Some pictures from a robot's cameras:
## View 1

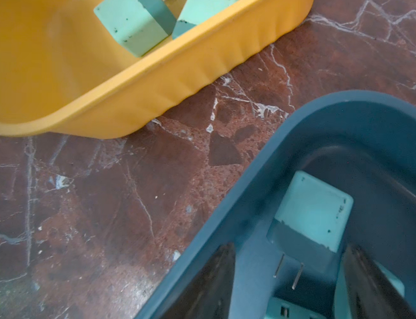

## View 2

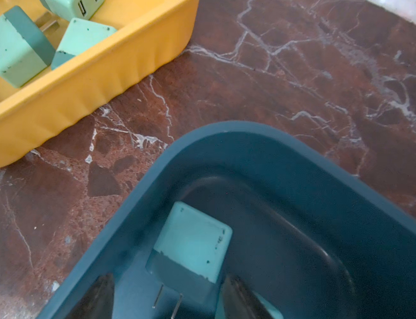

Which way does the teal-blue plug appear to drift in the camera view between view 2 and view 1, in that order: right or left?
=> Right
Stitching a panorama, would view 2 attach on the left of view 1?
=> No
